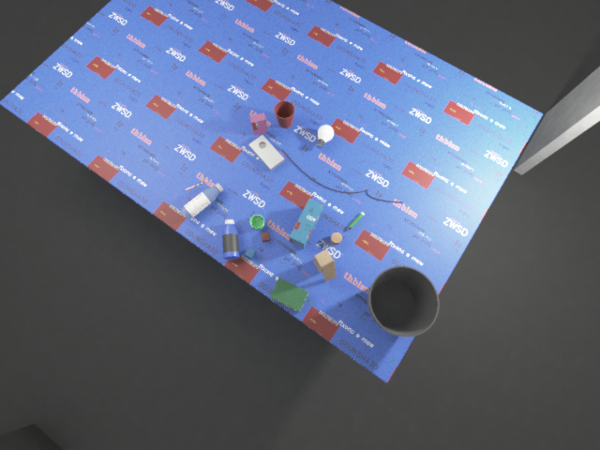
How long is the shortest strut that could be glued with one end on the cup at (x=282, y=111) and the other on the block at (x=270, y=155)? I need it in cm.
7
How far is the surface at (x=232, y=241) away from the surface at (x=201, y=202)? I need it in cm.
17
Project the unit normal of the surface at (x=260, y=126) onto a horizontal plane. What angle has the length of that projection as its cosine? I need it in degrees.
1
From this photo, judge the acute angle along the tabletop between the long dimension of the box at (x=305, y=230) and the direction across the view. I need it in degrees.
63
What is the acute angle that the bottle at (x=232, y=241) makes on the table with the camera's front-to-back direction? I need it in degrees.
7
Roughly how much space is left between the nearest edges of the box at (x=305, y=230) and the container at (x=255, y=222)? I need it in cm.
10
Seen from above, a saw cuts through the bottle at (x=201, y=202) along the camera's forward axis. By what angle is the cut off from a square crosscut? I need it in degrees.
42
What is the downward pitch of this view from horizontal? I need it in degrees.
73
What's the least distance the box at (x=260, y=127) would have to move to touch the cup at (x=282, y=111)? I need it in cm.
4
